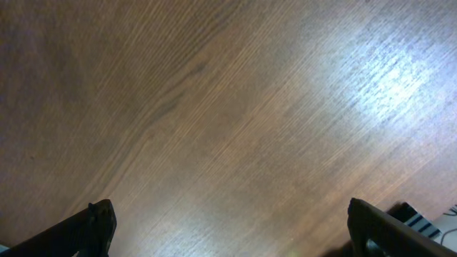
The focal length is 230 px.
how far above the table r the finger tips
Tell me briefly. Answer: The drop is 16.4 cm.
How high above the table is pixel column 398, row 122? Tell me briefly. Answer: It's 0.0 cm up.
